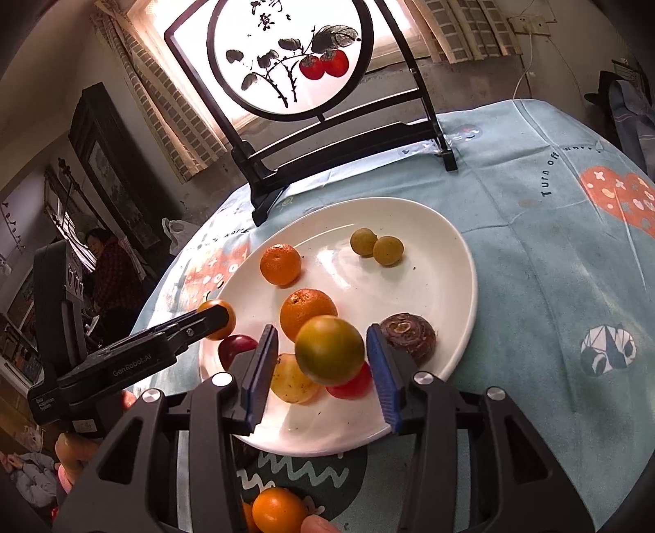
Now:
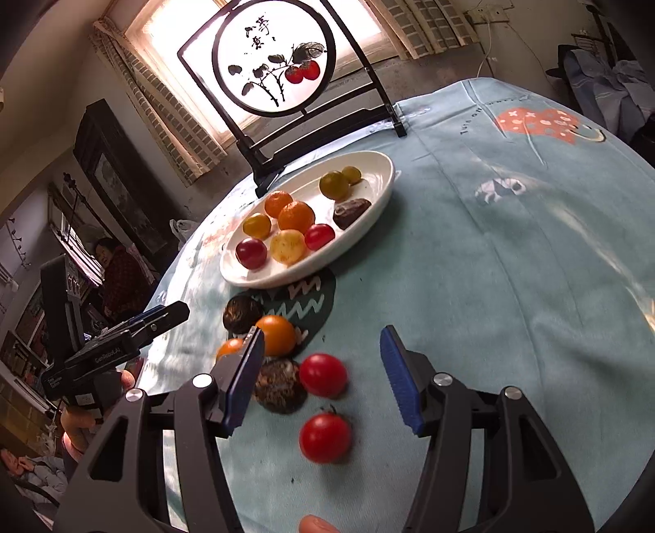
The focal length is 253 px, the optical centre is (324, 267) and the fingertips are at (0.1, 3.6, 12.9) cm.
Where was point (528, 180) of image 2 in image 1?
[639, 335]
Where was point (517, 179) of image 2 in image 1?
[630, 333]
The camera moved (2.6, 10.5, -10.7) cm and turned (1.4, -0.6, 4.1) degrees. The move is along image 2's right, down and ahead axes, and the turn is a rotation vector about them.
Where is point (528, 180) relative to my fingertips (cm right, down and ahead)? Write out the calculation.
Same point in image 1: (639, 335)
Lens distortion: too large to triangulate
Depth by eye ≈ 15.5 cm
Right of the camera ≈ 17.7 cm
Down from the camera ≈ -7.5 cm
From the fingertips = (right, down, depth) - fingertips = (17.7, -7.5, 15.5) - (0.1, 3.6, 12.9) = (17.6, -11.1, 2.6) cm
Would the fingertips close on that exact spot? no
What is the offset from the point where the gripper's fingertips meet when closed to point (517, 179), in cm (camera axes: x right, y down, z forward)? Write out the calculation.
Same point in image 1: (630, 333)
Lens distortion: too large to triangulate
Depth by eye ≈ 16.2 cm
Right of the camera ≈ 16.9 cm
Down from the camera ≈ -7.7 cm
From the fingertips = (right, down, depth) - fingertips = (16.9, -7.7, 16.2) - (0.1, 3.6, 12.9) = (16.8, -11.3, 3.3) cm
Would the fingertips close on that exact spot? no
